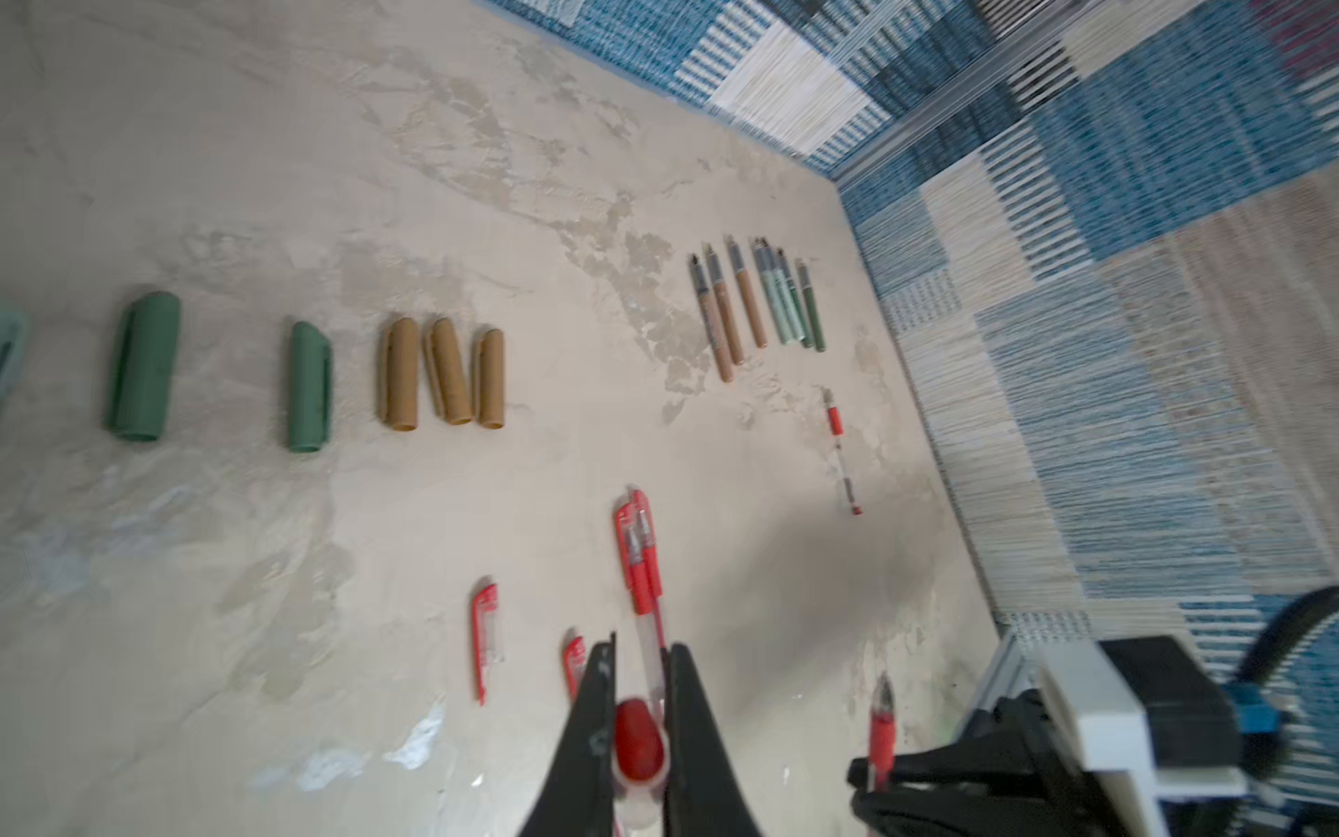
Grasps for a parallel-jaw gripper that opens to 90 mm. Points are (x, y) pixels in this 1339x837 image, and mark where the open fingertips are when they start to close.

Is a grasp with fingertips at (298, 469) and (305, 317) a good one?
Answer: Yes

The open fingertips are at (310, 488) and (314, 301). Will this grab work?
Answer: Yes

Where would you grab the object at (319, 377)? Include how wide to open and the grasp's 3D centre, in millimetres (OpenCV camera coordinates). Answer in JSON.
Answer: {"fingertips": [[305, 477], [314, 311]], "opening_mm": 79, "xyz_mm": [-160, -6, 226]}

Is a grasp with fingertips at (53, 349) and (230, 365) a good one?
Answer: Yes

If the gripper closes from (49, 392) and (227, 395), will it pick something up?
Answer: Yes

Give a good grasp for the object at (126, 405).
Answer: [[75, 361], [211, 374]]

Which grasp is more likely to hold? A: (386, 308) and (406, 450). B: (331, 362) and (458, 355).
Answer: A

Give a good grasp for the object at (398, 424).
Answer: [[391, 301], [409, 459]]

